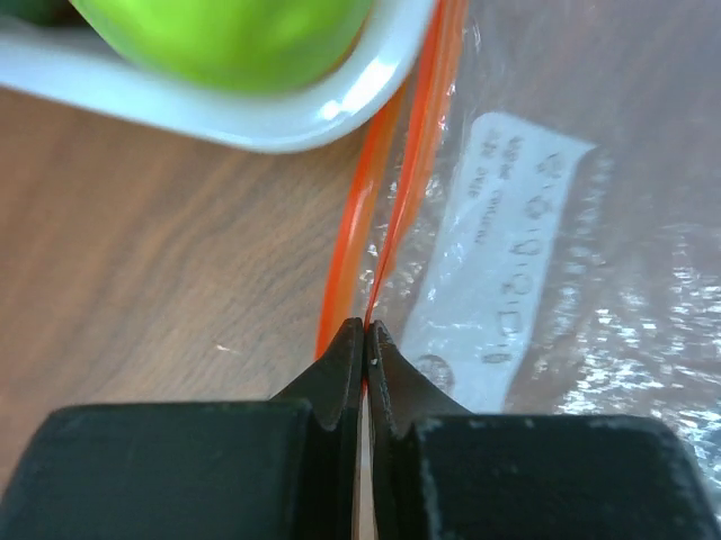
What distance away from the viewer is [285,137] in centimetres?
10.9

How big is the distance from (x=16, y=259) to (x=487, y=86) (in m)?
0.262

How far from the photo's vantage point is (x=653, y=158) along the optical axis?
0.660 feet

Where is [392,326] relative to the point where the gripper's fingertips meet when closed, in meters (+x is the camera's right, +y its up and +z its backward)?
(0.013, -0.007, -0.072)

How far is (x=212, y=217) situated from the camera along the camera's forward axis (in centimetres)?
22.5

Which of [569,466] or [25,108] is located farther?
[25,108]

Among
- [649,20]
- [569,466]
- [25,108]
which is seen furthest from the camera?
[25,108]

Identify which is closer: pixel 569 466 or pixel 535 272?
pixel 569 466

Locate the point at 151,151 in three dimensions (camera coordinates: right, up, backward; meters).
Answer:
(-0.111, 0.064, -0.223)

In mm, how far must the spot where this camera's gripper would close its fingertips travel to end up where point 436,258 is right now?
79

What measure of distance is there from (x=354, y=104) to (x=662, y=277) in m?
0.180

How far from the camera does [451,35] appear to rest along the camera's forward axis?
20.1 cm

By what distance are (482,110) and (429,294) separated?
0.294 ft

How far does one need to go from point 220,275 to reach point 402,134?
4.55 inches

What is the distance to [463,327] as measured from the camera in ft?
0.716

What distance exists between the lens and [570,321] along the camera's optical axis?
8.44 inches

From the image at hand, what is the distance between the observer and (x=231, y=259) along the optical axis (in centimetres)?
22.7

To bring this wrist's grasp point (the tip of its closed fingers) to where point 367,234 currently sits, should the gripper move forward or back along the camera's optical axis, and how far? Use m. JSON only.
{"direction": "forward", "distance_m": 0.068}

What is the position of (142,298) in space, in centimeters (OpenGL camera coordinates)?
(-12.1, -1.2, -23.4)

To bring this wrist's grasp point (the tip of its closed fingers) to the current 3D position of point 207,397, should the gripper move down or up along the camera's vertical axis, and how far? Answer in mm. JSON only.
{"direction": "down", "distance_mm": 47}

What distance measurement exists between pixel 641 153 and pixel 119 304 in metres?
0.271

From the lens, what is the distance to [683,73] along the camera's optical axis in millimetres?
196

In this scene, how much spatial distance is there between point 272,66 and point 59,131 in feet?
0.639

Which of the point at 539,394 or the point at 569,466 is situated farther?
the point at 539,394

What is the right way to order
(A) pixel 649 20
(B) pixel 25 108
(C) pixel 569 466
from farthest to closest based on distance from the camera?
(B) pixel 25 108, (A) pixel 649 20, (C) pixel 569 466

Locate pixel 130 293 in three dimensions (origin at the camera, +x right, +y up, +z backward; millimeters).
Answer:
(-128, -9, -235)

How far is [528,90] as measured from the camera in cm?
20.3
